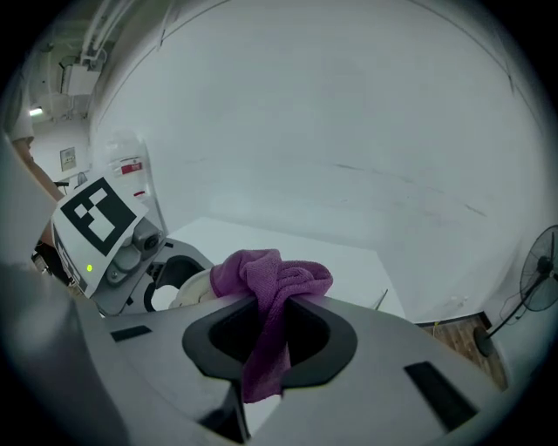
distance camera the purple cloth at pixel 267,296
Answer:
Roughly 7.8 centimeters.
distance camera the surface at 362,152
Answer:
Roughly 41.2 centimeters.
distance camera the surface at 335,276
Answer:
Roughly 37.7 centimeters.
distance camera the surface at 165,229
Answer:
Roughly 86.9 centimeters.
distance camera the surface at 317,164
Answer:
Roughly 47.4 centimeters.
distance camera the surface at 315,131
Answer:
Roughly 42.4 centimeters.
